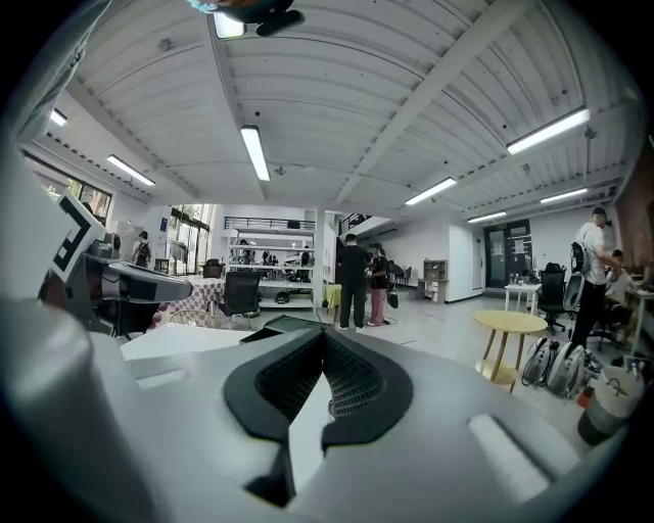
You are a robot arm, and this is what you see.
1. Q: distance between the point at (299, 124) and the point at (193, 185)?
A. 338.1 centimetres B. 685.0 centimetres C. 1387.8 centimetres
A
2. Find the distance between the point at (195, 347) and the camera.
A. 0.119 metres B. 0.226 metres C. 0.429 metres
C
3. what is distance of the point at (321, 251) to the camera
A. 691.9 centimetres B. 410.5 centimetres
B
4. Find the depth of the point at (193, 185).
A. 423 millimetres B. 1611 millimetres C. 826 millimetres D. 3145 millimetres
D
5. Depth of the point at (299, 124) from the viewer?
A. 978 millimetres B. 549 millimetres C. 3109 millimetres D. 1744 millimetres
D
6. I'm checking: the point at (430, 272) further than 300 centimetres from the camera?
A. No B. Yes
B
